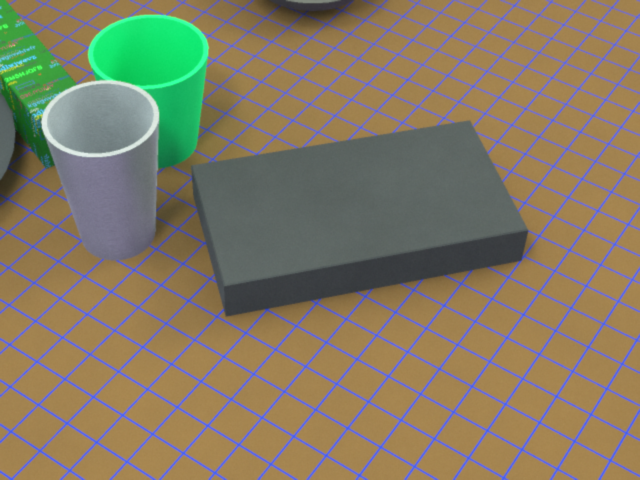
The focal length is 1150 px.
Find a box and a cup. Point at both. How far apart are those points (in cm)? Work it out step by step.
Box: at (354, 216), depth ≈ 72.4 cm
Cup: at (158, 62), depth ≈ 79.9 cm
Difference in the image plane ≈ 17.3 cm
Depth difference = 79.9 - 72.4 = 7.5 cm
Distance = √(difference in the image plane² + depth difference²) = √(17.3² + 7.5²) = 18.9 cm
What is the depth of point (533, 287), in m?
0.728
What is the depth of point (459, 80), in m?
0.866
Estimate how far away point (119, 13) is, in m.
0.913
